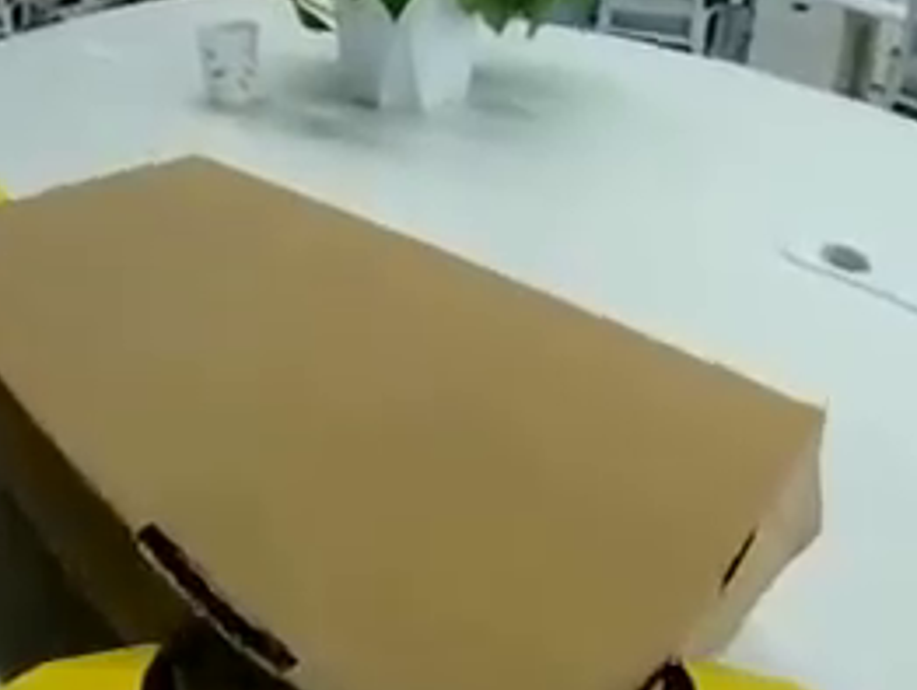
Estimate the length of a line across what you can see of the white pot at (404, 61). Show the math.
Physical size: about 13.5 cm
Edges: (339, 54), (472, 46)
Size in the image = sqrt((472 - 339)^2 + (54 - 46)^2) = 133 px
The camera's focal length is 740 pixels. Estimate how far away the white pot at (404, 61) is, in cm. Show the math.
Depth = focal length * physical size / size in the image = 740 * 13.5 / 133 = 75.1 cm
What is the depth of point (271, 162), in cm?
59.7
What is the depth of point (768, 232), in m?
0.49
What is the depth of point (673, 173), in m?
0.59
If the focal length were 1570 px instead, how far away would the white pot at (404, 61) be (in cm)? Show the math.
Depth = focal length * physical size / size in the image = 1570 * 13.5 / 133 = 159.4 cm
